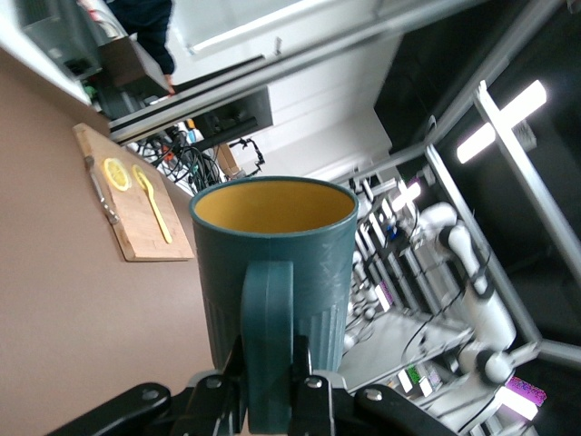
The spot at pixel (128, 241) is 15mm above the tabletop.
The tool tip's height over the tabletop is 212mm.
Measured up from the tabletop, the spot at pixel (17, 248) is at 0mm.
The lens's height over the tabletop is 241mm.
